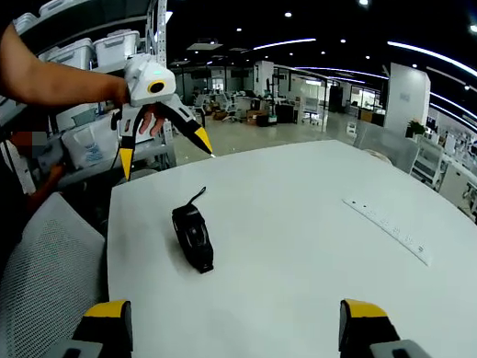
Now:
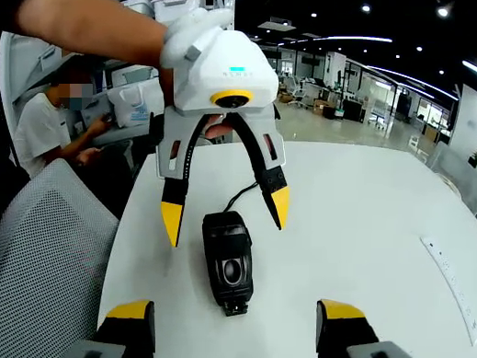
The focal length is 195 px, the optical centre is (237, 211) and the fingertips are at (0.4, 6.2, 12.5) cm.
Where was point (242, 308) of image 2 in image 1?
[209, 265]
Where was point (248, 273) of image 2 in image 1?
[207, 240]
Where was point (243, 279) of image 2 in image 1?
[204, 241]
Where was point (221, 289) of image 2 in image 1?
[191, 252]
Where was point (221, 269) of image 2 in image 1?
[189, 235]
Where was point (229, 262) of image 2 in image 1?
[193, 228]
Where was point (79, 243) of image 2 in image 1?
[81, 258]
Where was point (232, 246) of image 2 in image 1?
[192, 220]
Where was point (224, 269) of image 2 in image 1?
[191, 233]
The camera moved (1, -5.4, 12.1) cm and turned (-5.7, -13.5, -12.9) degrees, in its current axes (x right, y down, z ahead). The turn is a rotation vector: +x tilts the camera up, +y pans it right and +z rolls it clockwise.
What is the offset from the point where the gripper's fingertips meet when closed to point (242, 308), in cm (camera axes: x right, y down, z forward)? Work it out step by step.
Same point in image 1: (209, 265)
Lens distortion: too large to triangulate
Depth by eye: about 19.1 cm
Right of the camera: about 0.5 cm
Down from the camera: about 10.3 cm
Offset = (right, down, depth) - fingertips = (0.5, 10.3, 19.1) - (0.4, 6.2, 12.5) = (0.1, 4.1, 6.6) cm
Between the fingers? no
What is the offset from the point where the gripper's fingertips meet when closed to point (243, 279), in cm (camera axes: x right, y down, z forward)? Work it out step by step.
Same point in image 1: (204, 241)
Lens distortion: small
Without the rotation = (204, 241) rotated by (5.7, 13.5, 12.9) degrees = (246, 218)
Shift in y = 218 - 279 = -61 px
Pixels from centre = 218 - 211 = 7 px
Depth = (focal length * move down - pixels from centre * move ahead) / shift = (195 * (-5.4) - 7 * 12.1) / (-61) = (-1053 - 84.7) / (-61) = -1137.7 / (-61) = 18.7 cm
Right of the camera: about 0.6 cm
Down from the camera: about 6.8 cm
Offset = (right, down, depth) - fingertips = (0.6, 6.8, 18.7) - (0.4, 6.2, 12.5) = (0.2, 0.6, 6.2) cm
Between the fingers? no
